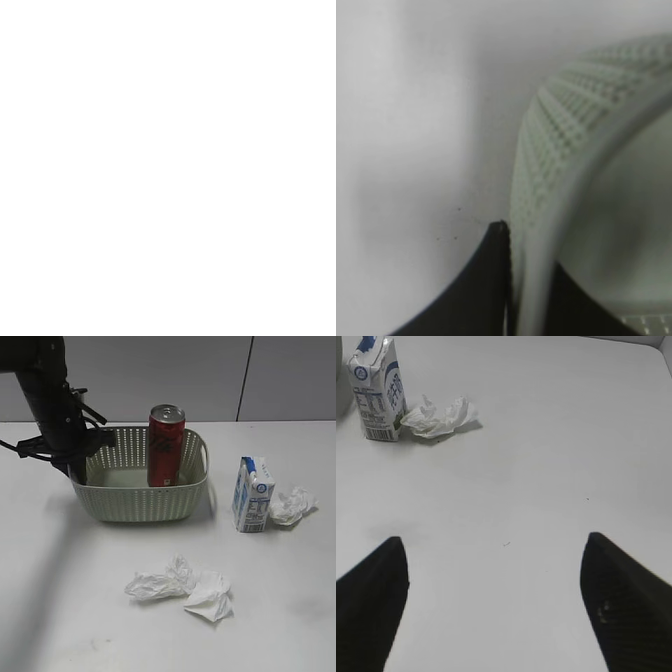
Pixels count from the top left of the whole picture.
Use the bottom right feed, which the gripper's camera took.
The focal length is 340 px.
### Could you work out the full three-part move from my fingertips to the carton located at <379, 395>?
5 inches to the left / 0 inches up / 11 inches forward

